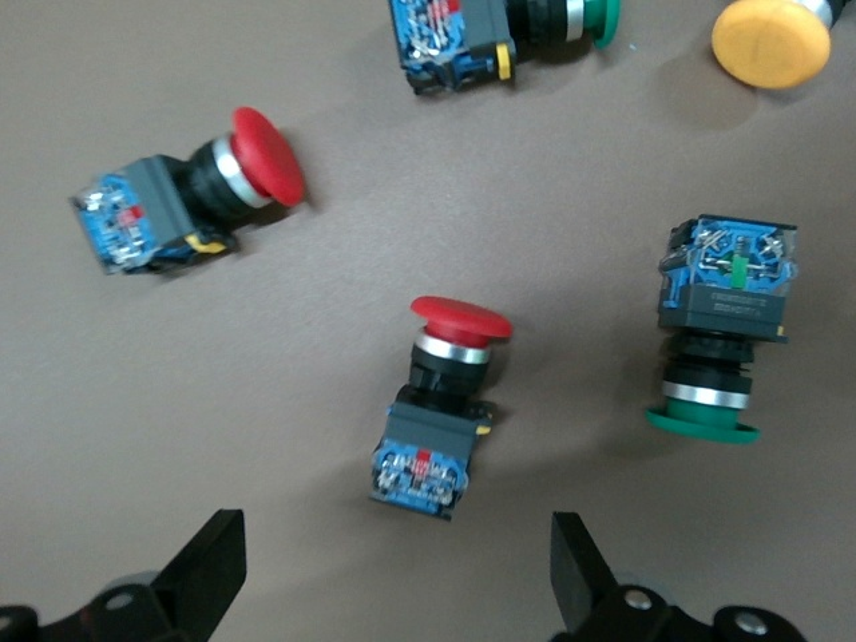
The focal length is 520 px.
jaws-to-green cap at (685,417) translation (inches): right by 4, up by 1, forward by 1
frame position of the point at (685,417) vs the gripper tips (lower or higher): higher
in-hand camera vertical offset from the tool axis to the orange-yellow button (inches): up by 6
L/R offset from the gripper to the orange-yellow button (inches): right by 5
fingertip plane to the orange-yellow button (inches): 1
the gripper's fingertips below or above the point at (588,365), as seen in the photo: below
